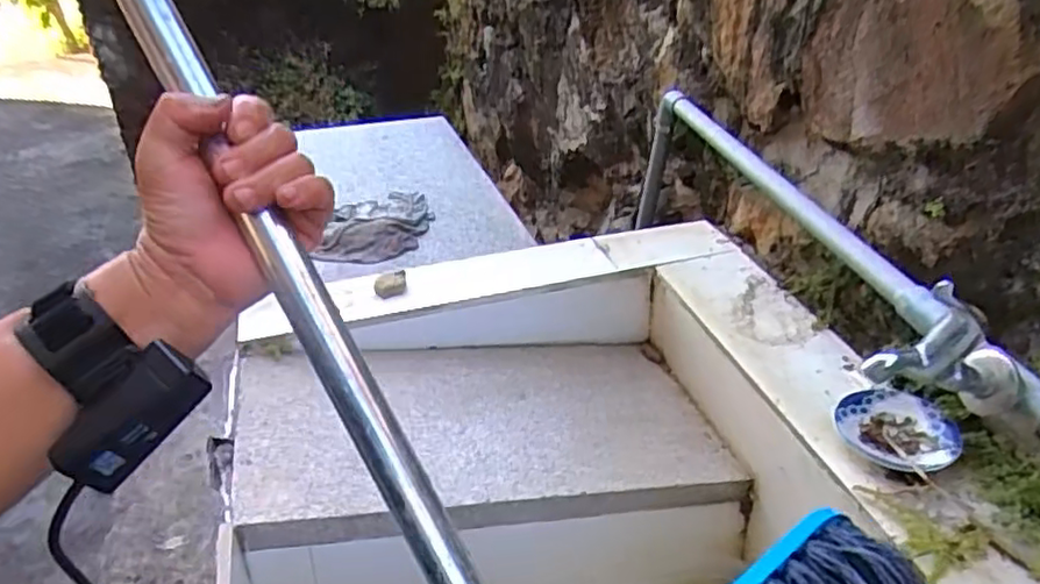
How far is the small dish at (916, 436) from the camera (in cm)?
64.2
